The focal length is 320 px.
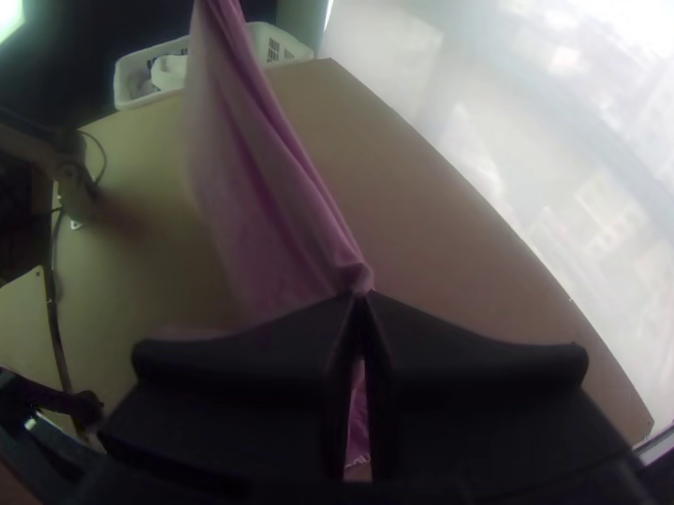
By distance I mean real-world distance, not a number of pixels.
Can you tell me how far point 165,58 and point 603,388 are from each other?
132.8cm

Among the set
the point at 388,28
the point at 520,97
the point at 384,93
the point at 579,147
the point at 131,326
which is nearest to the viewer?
the point at 131,326

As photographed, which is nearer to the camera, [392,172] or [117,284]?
[117,284]

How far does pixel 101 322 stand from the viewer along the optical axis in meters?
0.355

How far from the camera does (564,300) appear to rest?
461mm

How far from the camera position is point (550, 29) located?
0.435 meters

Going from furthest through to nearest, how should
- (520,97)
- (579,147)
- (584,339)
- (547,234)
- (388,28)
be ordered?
(388,28)
(547,234)
(520,97)
(579,147)
(584,339)

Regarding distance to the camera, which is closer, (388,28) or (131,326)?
(131,326)

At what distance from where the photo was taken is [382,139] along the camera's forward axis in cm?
61.1

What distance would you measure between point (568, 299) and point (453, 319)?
247mm

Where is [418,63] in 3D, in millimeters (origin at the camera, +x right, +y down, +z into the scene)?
(235, -552, 803)

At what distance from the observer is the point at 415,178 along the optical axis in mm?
564

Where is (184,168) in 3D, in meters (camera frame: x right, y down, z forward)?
(-0.271, -0.140, 0.510)

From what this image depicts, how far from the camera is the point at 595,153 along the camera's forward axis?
0.488m

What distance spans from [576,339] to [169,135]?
842 mm

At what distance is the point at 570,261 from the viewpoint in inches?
25.42

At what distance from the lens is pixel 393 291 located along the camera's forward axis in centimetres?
44.4

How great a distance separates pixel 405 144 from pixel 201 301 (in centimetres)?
47.9

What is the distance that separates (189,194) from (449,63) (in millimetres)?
720

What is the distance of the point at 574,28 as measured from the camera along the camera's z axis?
0.388 meters

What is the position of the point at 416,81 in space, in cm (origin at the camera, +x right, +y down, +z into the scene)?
(23.3, -51.0, 84.7)

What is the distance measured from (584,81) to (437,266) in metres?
0.498

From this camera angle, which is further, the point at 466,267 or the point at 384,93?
the point at 384,93
